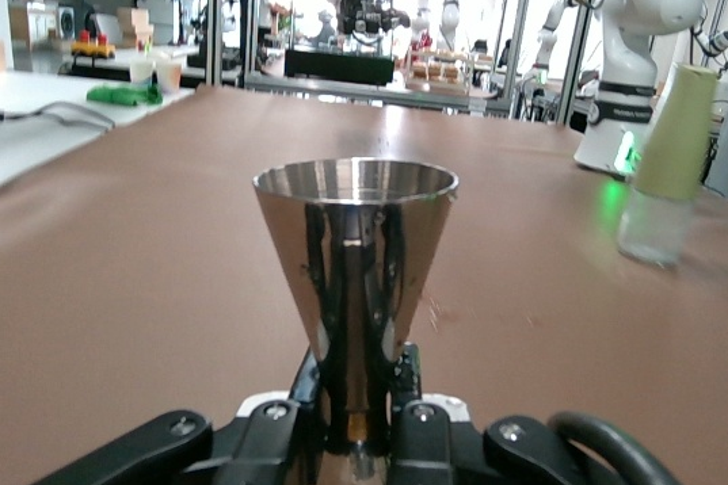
the bottle seen at column 666, row 186 range from camera	23.8 inches
the bottle seen at column 666, row 186 size along longest axis	9.0 inches
